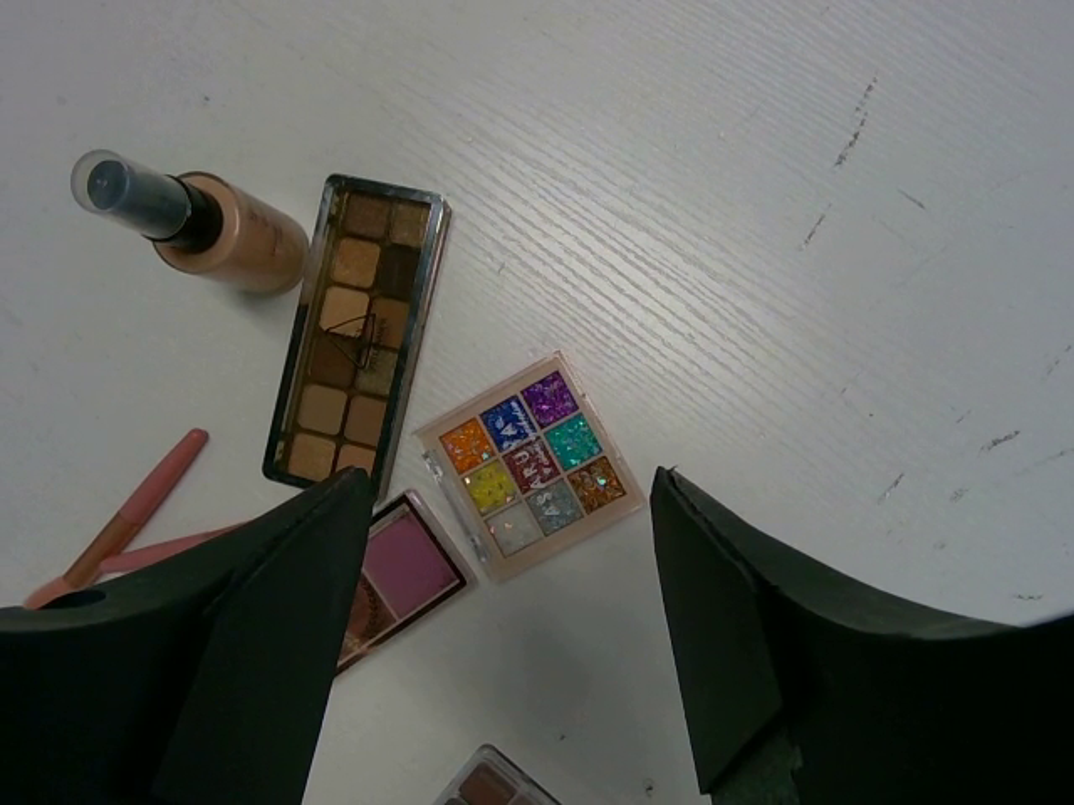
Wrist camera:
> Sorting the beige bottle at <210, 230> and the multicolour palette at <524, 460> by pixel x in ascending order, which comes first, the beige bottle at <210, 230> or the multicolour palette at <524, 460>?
The beige bottle.
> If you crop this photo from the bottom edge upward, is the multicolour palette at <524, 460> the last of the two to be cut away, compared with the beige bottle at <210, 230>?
No.
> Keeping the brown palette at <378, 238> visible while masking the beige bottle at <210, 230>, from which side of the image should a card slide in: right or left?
Left.
